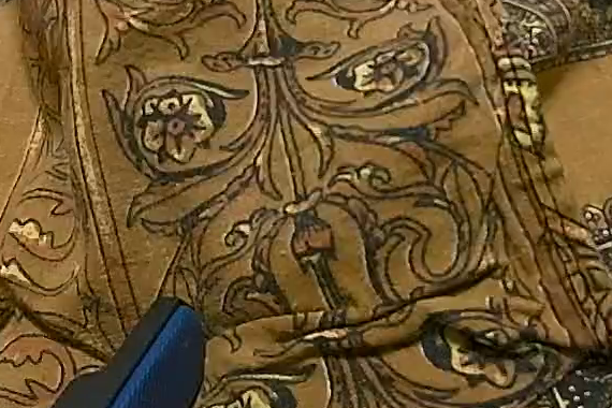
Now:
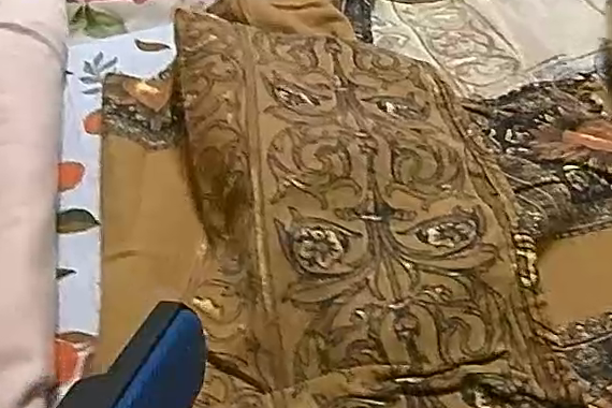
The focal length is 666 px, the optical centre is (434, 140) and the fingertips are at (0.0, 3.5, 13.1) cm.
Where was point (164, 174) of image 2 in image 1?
out of view
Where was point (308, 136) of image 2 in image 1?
out of view
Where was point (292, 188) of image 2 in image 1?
[130, 33]
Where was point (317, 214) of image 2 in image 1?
[172, 69]
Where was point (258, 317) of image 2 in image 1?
[93, 253]
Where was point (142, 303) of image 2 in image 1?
out of view
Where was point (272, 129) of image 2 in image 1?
out of view
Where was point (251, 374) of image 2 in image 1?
[96, 345]
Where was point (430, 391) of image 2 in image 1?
[367, 349]
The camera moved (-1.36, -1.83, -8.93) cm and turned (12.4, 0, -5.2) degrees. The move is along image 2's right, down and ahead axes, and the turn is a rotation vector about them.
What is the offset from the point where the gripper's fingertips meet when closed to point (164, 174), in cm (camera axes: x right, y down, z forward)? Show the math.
Match in image 1: out of view, so can't triangulate
Estimated depth ≈ 24.8 cm
Right of the camera ≈ -10.7 cm
Down from the camera ≈ 1.4 cm
From the fingertips = (right, down, depth) - fingertips = (-10.7, 1.4, 24.8) - (0.0, 3.5, 13.1) = (-10.7, -2.1, 11.7) cm
Would closing now pinch that exact spot? no
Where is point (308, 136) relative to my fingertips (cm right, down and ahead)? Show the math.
Match in image 1: out of view, so can't triangulate
Estimated depth ≈ 23.2 cm
Right of the camera = (x - centre x) · depth / focal length = (308 - 434) · 23.2 / 666 = -4.4 cm
Down from the camera = (y - centre y) · depth / focal length = (136 - 140) · 23.2 / 666 = -0.1 cm
From the fingertips = (right, down, depth) - fingertips = (-4.4, -0.1, 23.2) - (0.0, 3.5, 13.1) = (-4.4, -3.6, 10.1) cm
Would closing now pinch that exact spot? no
